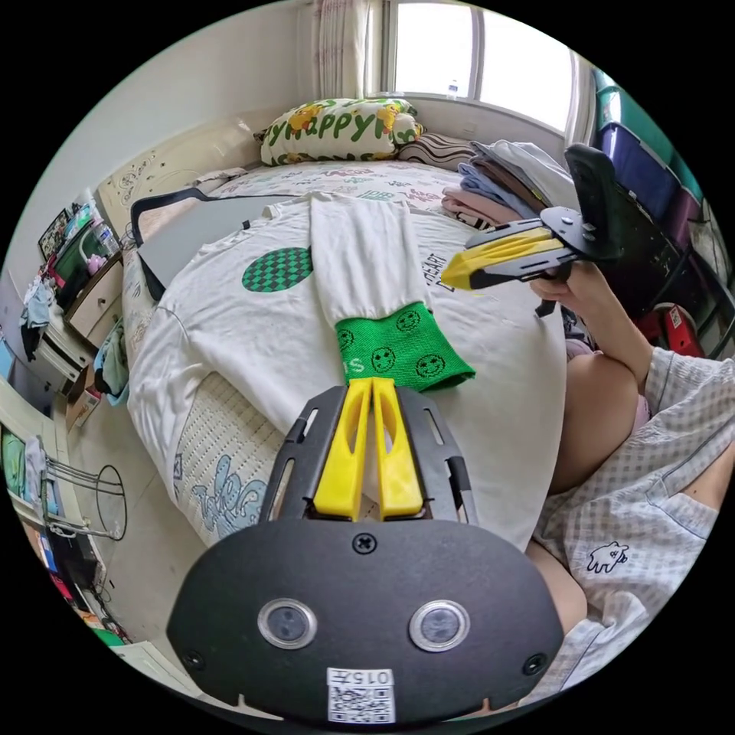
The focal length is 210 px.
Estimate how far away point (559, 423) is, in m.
0.183
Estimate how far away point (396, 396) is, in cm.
10.8
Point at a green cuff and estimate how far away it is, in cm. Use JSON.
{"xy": [402, 348], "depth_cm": 21.1}
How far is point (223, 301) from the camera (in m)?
0.264
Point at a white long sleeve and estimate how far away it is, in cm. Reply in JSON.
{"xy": [253, 337], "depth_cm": 22.9}
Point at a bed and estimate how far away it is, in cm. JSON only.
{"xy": [230, 475], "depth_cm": 16.8}
